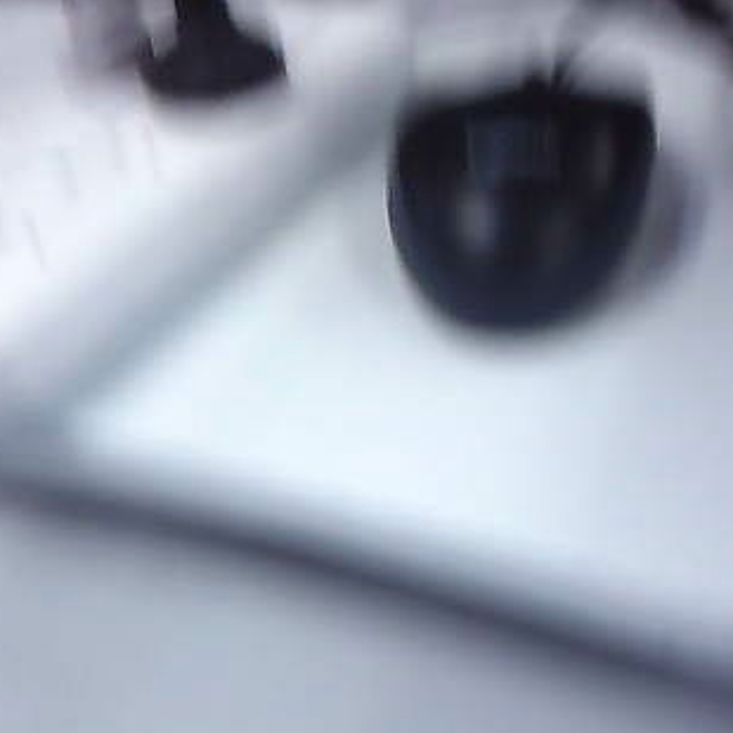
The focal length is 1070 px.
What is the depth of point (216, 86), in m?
0.270
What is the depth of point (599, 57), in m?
0.330
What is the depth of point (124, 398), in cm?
23.0
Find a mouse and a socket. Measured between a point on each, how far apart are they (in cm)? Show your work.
Mouse: at (521, 195), depth: about 22.7 cm
Socket: at (36, 232), depth: about 23.5 cm
Offset in the image plane: about 10.5 cm
Depth offset = 23.5 - 22.7 = 0.8 cm
Straight-line distance = sqrt(offset in the image plane^2 + depth offset^2) = sqrt(10.5^2 + 0.8^2) = 10.5 cm
